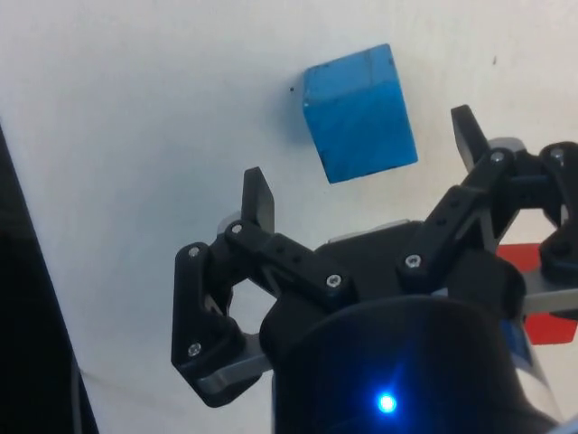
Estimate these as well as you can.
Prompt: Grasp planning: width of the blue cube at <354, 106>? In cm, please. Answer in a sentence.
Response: The physical width of the blue cube at <354, 106> comes out to 5 centimetres.

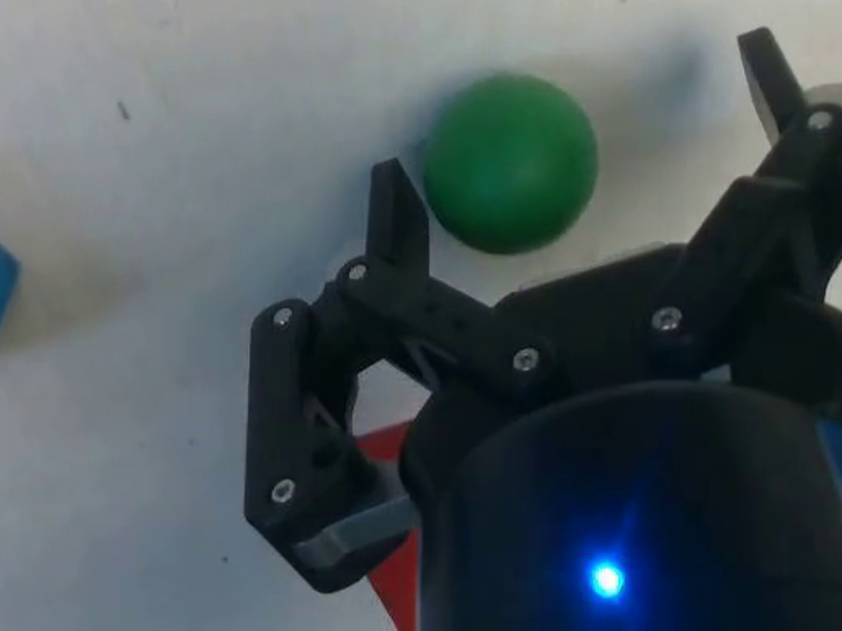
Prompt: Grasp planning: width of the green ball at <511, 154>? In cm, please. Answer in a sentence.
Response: The physical width of the green ball at <511, 154> comes out to 4 centimetres.

